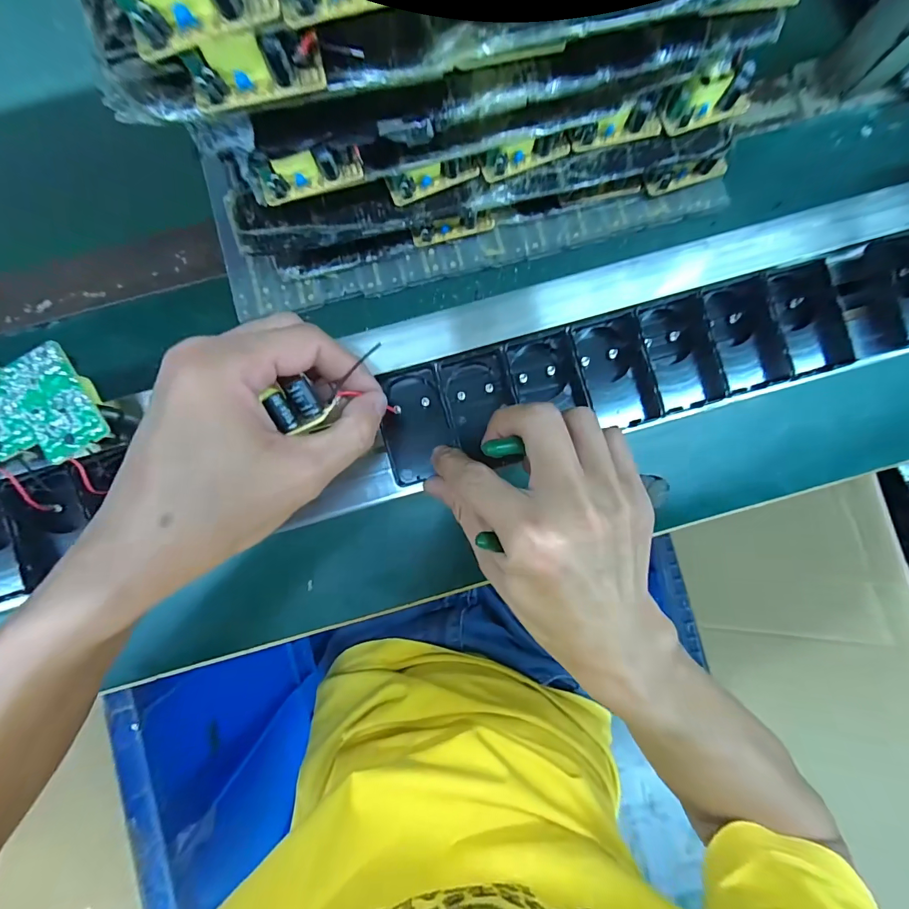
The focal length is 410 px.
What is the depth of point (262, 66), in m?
0.18
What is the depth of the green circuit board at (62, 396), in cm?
23.4
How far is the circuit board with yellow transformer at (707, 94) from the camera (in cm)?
27.7
